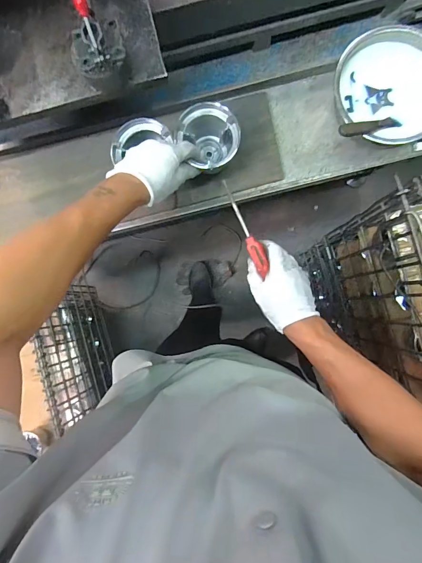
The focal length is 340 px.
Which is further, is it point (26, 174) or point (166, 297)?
point (166, 297)

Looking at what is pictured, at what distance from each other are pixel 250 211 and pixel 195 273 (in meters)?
0.348

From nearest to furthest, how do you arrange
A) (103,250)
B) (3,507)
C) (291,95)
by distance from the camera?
(3,507), (291,95), (103,250)

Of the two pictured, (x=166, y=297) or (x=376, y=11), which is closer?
(x=376, y=11)

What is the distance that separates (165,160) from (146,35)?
0.560ft

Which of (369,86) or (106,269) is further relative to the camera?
(106,269)

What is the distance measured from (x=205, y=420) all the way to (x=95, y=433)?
9.8 cm

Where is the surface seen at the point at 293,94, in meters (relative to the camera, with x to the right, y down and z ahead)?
(0.138, -0.314, 0.569)

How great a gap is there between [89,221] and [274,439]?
0.275 metres

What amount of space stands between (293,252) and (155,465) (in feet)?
4.053

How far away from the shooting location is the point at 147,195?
424mm

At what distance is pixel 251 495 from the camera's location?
0.668ft

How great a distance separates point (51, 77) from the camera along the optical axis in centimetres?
45.6

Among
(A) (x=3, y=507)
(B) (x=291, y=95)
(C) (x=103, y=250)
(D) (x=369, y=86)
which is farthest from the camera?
(C) (x=103, y=250)

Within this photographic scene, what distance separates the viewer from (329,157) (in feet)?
1.844

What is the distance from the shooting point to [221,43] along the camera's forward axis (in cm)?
61.0

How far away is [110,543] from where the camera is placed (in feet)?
0.553

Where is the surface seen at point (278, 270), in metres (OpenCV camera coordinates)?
(0.094, -0.015, 0.471)

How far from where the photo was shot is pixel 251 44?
0.620 metres

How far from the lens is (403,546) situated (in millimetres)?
183

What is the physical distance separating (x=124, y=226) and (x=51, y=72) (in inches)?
9.06

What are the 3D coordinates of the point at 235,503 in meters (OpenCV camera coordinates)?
(0.014, 0.129, 0.197)

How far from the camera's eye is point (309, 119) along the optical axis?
1.866ft
